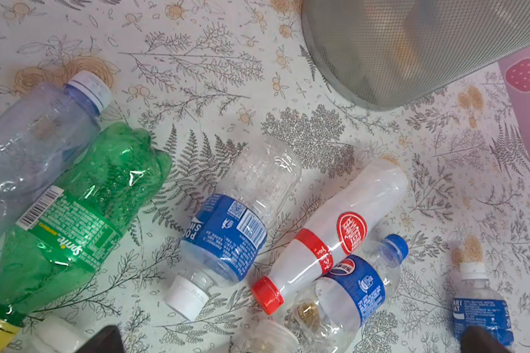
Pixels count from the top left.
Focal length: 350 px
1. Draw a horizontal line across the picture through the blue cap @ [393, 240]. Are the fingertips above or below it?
below
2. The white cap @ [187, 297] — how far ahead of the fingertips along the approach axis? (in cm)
13.1cm
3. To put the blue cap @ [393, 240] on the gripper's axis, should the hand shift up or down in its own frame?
down
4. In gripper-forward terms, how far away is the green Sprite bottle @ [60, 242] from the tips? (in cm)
11.8cm
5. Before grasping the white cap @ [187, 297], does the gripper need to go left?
yes
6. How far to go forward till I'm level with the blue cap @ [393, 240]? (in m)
0.248m
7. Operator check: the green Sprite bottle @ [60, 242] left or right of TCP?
left
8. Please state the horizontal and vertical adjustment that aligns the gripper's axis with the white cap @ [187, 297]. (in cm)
8.1cm left; 12.9cm down
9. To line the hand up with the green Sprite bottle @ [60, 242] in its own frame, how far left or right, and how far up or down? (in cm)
15.1cm left; 6.6cm down
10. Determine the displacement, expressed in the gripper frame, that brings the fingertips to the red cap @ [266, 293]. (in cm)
2.4cm left; 16.7cm down; 16.8cm forward
